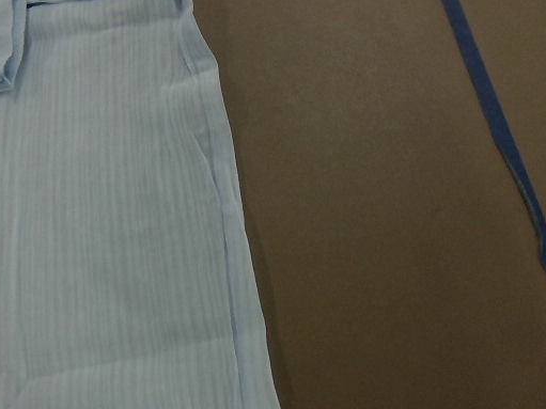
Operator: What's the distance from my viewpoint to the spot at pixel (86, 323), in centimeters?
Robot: About 25.3 centimeters
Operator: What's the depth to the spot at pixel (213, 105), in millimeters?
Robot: About 292 millimeters
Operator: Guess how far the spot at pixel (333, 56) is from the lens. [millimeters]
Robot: About 297 millimeters
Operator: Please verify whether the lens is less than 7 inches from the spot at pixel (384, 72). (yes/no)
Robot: No
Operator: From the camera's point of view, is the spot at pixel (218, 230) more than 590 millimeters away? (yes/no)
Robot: No
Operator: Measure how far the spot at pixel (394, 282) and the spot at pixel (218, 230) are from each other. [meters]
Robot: About 0.094 meters
